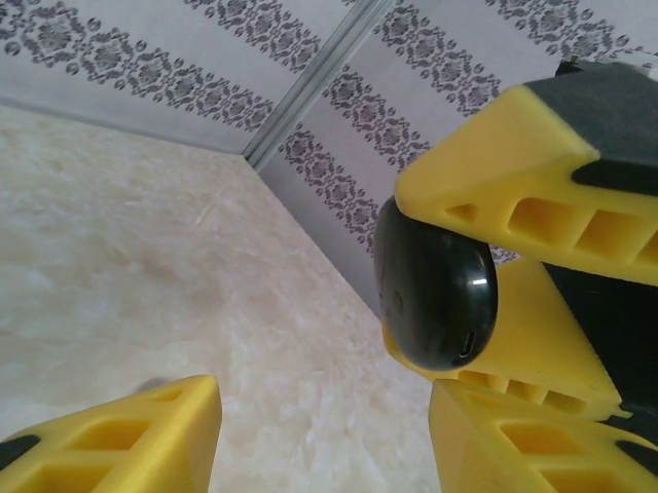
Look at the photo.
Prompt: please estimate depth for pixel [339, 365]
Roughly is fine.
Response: ~47 centimeters

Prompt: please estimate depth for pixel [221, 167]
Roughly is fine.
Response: ~63 centimeters

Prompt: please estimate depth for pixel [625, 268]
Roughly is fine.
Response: ~8 centimeters

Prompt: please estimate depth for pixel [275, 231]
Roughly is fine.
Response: ~61 centimeters

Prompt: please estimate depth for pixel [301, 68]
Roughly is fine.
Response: ~71 centimeters

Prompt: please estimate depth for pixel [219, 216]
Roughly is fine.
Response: ~53 centimeters

